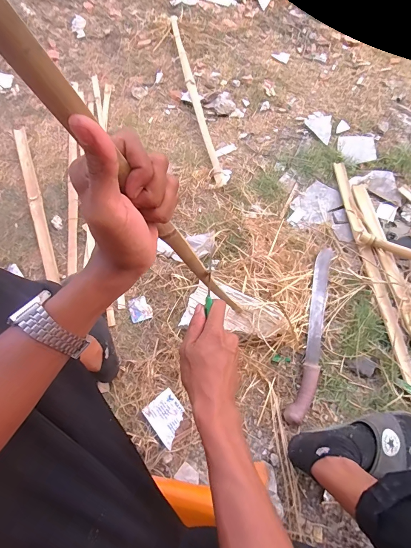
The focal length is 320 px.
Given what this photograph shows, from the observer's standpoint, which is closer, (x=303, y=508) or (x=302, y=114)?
(x=303, y=508)

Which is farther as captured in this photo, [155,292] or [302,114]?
[302,114]

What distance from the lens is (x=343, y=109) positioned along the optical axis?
3.340 ft

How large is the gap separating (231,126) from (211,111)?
0.088 metres

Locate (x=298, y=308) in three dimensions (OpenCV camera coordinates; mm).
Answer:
(209, 77, 710)

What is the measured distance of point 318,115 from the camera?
1.006 meters

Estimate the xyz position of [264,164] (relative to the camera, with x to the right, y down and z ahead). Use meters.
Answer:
(0.175, -0.327, 0.939)

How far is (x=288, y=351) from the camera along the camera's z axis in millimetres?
707

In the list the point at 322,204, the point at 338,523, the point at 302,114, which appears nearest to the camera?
the point at 338,523

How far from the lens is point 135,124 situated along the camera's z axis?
100.5 cm

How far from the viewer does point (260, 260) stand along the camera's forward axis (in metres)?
0.759

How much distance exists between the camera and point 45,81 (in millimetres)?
151

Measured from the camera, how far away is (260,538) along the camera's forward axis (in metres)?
0.260

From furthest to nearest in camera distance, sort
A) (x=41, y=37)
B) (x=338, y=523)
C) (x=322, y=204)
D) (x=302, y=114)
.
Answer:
(x=41, y=37), (x=302, y=114), (x=322, y=204), (x=338, y=523)

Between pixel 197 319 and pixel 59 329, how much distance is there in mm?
188

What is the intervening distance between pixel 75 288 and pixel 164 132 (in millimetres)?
896

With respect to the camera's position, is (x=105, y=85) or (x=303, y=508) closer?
(x=303, y=508)

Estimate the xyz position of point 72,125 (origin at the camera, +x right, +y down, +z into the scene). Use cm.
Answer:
(-7.0, -7.8, 16.7)

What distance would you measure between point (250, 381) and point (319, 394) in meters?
0.148

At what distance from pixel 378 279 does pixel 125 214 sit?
708 millimetres

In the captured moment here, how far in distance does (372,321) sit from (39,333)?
70.7cm

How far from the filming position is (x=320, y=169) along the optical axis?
91.6cm

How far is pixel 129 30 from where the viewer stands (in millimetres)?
1172
